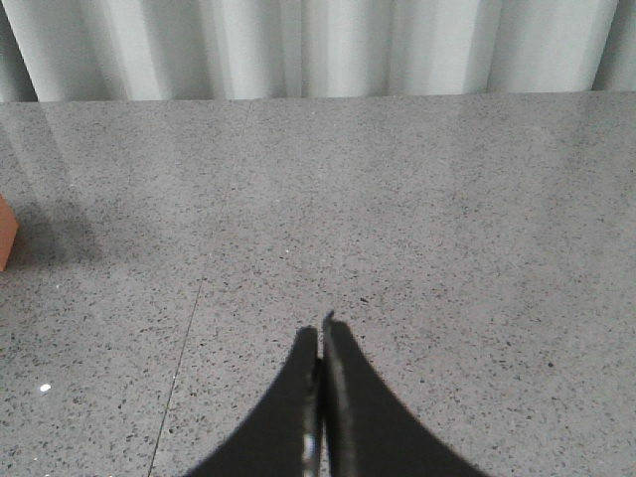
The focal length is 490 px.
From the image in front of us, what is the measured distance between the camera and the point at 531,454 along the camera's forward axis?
0.881 feet

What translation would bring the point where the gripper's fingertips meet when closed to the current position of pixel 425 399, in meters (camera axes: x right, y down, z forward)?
(0.063, 0.072, 0.178)

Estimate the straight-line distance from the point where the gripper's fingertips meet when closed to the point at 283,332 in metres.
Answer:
0.23

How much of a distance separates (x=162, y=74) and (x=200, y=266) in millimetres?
330

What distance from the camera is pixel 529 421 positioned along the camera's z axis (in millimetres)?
283

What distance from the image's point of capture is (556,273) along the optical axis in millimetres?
377

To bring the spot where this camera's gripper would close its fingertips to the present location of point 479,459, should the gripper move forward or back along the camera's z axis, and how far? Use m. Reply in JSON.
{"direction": "forward", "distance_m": 0.150}

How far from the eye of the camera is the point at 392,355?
320 mm

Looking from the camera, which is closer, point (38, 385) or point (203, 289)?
point (38, 385)

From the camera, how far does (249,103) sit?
63.1cm

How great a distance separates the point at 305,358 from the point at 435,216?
0.36 m

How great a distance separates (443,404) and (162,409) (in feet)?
0.55

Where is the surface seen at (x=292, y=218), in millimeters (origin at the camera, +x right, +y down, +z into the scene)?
(-20, -8, 437)

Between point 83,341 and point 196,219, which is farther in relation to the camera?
point 196,219

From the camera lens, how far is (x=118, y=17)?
583 millimetres

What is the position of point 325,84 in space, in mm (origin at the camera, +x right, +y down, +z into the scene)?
(14, -188, 648)

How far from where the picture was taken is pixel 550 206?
0.45m

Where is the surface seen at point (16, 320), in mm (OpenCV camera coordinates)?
(-212, 66, 350)

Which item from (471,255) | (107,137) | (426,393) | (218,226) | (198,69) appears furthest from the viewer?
(198,69)

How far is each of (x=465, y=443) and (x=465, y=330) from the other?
0.08 metres

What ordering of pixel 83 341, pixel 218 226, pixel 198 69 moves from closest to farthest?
pixel 83 341
pixel 218 226
pixel 198 69

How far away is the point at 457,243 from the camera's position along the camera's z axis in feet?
1.33

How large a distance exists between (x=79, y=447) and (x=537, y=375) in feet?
0.90

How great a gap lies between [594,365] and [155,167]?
0.42m

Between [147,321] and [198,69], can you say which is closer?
[147,321]

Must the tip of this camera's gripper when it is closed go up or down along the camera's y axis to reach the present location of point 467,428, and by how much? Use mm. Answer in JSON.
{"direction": "down", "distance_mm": 83}

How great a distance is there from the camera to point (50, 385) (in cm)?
30.8
